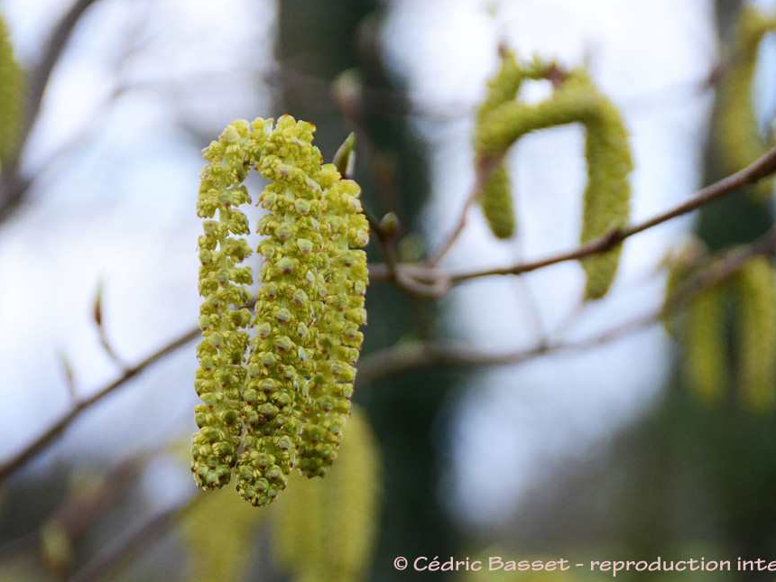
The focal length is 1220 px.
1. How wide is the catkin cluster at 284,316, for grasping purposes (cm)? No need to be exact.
2 centimetres
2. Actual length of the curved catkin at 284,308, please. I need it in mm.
48 millimetres
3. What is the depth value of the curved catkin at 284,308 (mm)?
154 millimetres
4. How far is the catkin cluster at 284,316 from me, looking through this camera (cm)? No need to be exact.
15 centimetres
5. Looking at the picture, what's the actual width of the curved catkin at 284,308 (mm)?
8 millimetres
